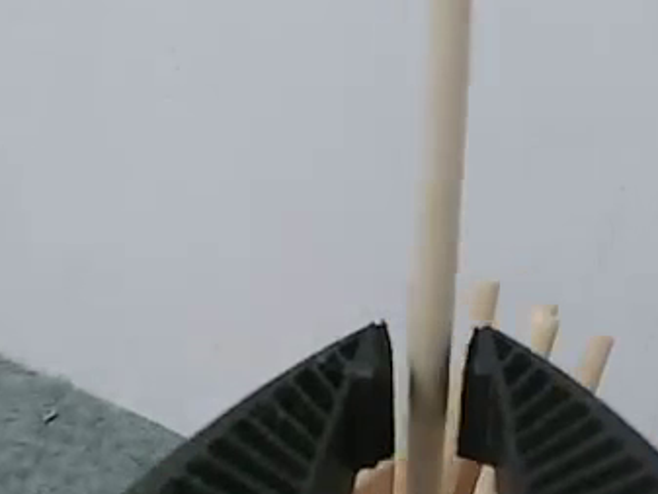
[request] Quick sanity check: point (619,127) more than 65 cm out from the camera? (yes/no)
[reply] No.
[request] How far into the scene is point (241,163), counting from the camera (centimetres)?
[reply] The depth is 39 cm.
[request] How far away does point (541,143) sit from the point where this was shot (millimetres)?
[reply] Around 321 mm.
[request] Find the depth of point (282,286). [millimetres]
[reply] About 412 mm.
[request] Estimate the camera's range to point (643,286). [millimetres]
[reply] 327 mm from the camera.
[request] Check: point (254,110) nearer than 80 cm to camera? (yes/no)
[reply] Yes.
